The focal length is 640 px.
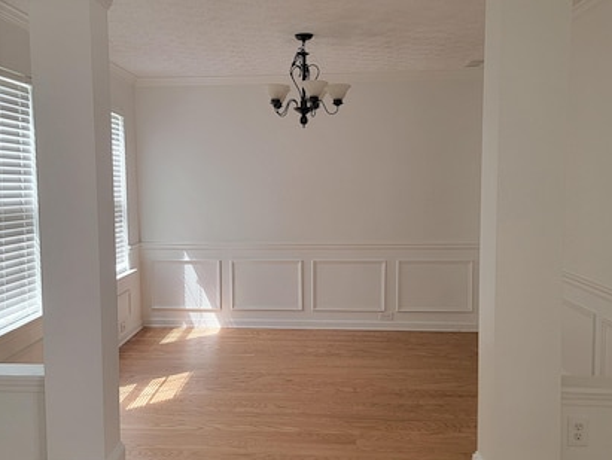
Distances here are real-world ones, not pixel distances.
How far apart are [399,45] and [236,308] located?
10.2 ft

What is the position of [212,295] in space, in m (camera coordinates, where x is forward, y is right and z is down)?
(6.61, -0.99, 0.69)

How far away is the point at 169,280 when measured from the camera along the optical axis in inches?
259

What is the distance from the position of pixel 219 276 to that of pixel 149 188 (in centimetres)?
117

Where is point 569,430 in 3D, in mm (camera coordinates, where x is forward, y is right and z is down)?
(2904, 1145, 881)

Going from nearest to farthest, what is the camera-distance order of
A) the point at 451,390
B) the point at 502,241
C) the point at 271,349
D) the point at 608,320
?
1. the point at 502,241
2. the point at 608,320
3. the point at 451,390
4. the point at 271,349

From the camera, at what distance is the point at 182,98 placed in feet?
21.1

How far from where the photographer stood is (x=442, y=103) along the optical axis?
6.44 meters

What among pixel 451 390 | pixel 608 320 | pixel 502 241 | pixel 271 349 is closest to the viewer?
pixel 502 241

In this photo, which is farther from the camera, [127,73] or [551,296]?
[127,73]

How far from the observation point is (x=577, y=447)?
2915 millimetres

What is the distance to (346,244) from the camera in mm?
6562

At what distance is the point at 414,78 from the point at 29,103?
3.75 meters

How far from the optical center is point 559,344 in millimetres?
2810

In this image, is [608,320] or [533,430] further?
[608,320]

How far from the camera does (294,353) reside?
570 centimetres

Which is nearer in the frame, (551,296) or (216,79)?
(551,296)

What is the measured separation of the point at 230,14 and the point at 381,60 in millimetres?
2078

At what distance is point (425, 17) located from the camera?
4.19 meters

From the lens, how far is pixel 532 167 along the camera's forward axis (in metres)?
2.76

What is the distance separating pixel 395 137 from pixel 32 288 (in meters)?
3.83

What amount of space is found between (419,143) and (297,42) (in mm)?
2122

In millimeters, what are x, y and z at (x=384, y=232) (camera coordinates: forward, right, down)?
(6566, 789, 31)
